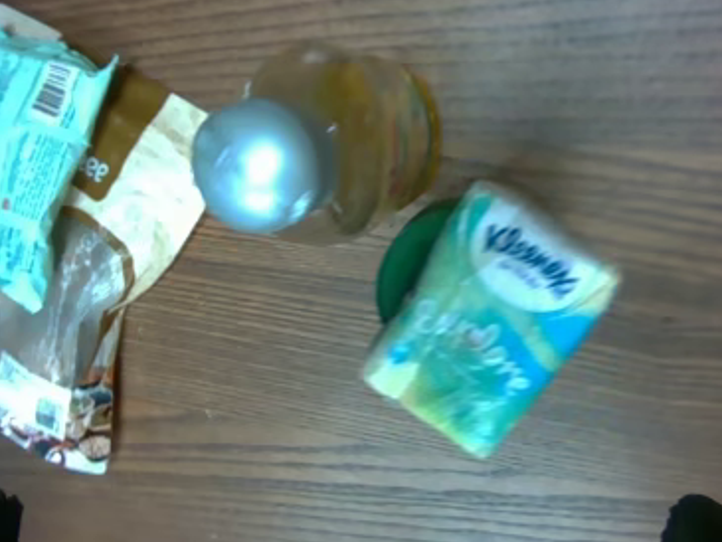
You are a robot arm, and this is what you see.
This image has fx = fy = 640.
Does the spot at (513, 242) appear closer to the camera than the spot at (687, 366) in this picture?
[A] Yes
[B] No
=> A
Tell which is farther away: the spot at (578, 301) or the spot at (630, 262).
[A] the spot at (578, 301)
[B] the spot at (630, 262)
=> B
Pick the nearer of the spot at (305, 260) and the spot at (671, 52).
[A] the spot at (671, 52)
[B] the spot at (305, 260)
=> A
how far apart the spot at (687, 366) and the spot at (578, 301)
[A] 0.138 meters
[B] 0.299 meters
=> A
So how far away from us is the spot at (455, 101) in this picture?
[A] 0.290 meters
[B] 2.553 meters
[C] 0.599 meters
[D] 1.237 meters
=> A
